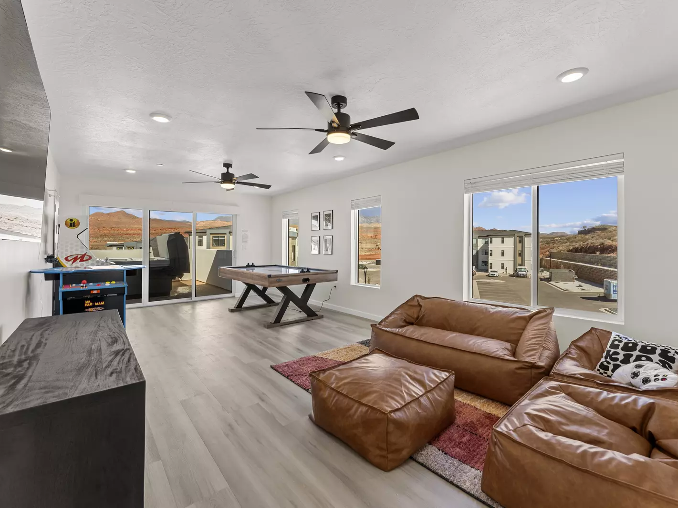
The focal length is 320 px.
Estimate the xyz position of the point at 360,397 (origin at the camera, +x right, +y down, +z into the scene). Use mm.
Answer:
(135, 854, 1905)

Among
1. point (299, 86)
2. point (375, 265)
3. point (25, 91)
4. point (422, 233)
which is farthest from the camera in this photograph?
point (375, 265)

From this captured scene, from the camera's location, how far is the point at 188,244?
23.1ft

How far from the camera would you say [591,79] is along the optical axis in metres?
2.35

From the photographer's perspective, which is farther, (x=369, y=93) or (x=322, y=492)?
(x=369, y=93)

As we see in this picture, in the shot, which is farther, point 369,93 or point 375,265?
point 375,265

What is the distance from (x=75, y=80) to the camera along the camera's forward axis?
2.50 m

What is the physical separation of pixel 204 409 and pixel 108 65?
2540mm

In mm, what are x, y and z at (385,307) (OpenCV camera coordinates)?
(743, 839, 5048)

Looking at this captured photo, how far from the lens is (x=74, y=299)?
3621mm

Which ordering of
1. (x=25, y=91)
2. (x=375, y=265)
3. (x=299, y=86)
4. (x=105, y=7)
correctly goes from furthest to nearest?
(x=375, y=265), (x=299, y=86), (x=105, y=7), (x=25, y=91)

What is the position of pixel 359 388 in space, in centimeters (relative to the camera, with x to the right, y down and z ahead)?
(13, 83, 199)

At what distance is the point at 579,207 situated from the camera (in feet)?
10.6

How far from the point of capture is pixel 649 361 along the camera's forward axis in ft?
7.14

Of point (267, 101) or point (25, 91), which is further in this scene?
point (267, 101)

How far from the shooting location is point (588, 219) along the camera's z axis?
10.4 ft

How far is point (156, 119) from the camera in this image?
10.5ft

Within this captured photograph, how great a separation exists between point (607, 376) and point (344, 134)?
275cm

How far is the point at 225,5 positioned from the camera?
172 centimetres

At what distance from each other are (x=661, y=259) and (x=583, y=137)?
1.30 m

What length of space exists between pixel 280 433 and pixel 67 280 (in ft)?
10.4

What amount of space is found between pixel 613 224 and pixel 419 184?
2.27m

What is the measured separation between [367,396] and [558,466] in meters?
0.96
